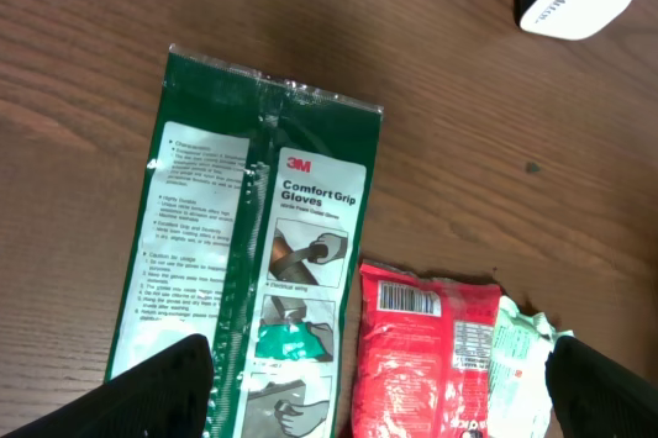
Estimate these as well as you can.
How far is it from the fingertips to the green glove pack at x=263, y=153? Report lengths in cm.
~18.9 centimeters.
